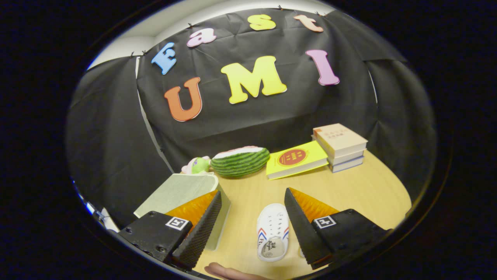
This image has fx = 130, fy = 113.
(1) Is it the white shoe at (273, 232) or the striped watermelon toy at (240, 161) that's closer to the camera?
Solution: white shoe
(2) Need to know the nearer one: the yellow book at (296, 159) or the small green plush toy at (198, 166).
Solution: yellow book
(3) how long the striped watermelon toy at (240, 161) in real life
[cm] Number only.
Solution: 29.9
